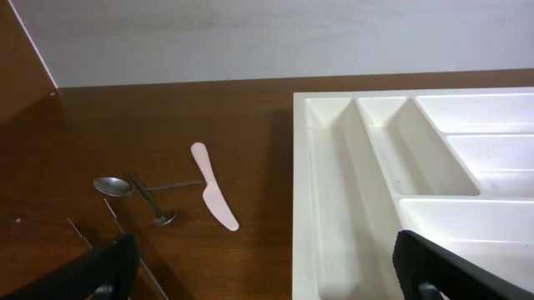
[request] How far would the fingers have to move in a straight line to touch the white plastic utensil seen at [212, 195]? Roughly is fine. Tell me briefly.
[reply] roughly 10 in
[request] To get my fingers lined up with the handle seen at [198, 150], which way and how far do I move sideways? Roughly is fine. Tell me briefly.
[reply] For the handle seen at [198, 150]: 4 in left.
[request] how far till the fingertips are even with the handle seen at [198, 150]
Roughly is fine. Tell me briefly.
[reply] 11 in in the pointing direction.
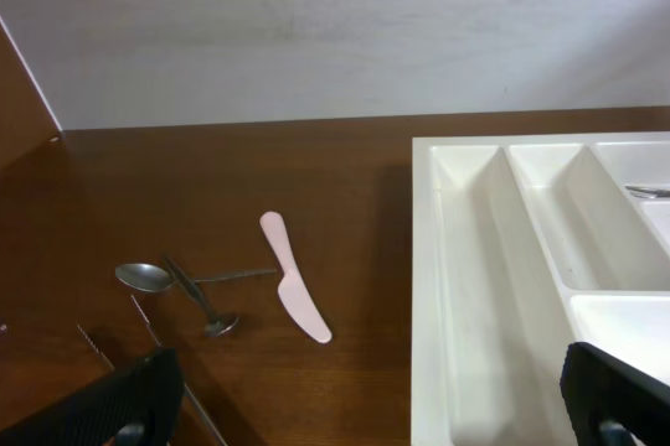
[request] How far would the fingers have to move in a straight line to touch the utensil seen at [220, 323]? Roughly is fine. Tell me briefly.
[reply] roughly 10 in
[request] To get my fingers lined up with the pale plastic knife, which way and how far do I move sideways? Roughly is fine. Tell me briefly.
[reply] For the pale plastic knife: 3 in left.
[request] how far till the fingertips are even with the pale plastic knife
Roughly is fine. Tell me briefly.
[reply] 8 in in the pointing direction.
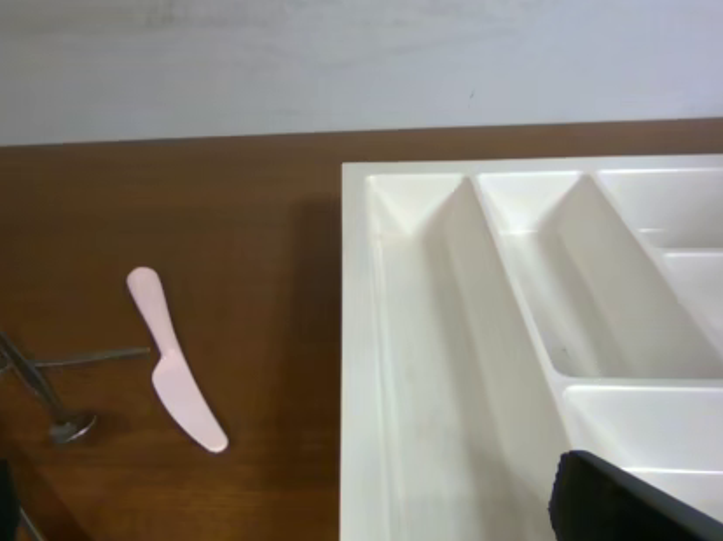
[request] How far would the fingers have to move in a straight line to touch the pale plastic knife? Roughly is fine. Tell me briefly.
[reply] roughly 10 in
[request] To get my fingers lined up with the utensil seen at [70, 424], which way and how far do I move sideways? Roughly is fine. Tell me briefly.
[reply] For the utensil seen at [70, 424]: 5 in left.
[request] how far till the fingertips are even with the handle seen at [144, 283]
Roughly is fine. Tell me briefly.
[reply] 11 in in the pointing direction.
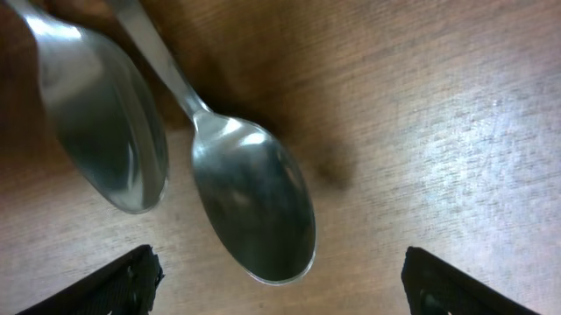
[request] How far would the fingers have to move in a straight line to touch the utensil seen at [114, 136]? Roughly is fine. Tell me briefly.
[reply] roughly 3 in
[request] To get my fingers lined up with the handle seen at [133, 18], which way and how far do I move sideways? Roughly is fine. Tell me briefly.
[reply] For the handle seen at [133, 18]: 2 in left.
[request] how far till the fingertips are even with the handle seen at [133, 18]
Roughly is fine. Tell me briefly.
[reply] 1 in in the pointing direction.
